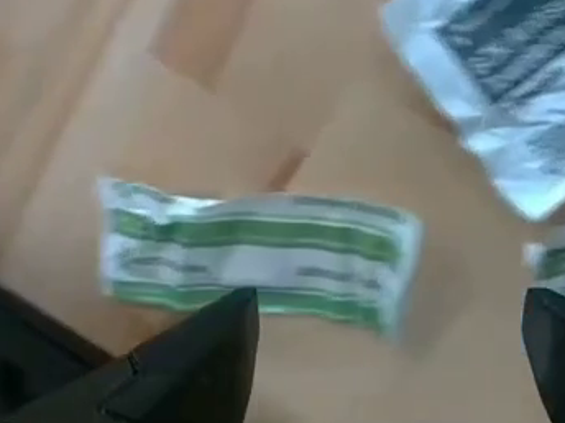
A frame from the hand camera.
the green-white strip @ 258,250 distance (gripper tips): 3.9 centimeters
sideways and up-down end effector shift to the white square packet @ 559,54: right: 3.2 centimeters, up: 5.0 centimeters
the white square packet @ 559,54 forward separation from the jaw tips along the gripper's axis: 1.1 centimeters
